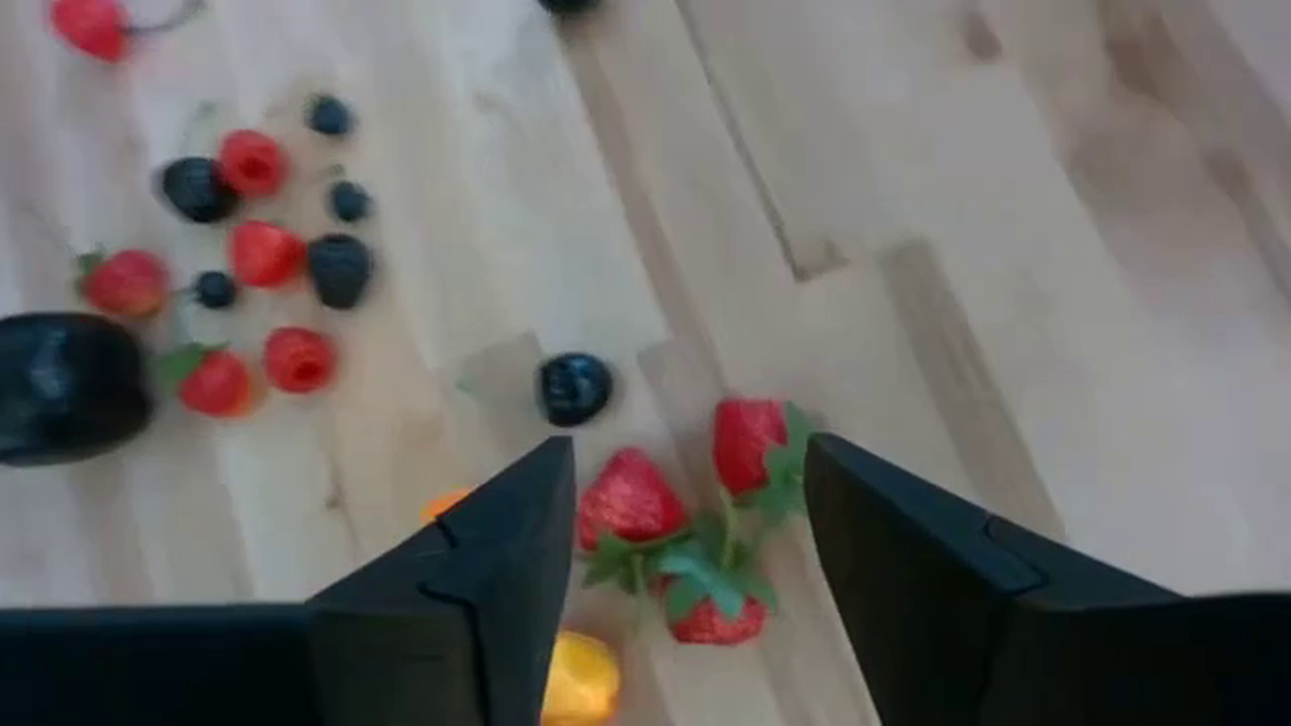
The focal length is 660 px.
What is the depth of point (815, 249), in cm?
21.4
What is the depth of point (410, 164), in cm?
24.4
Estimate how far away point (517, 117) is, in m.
0.24
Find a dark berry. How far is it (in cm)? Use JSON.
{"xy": [575, 380], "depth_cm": 20.6}
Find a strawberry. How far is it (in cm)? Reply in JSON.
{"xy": [124, 283], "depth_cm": 24.8}
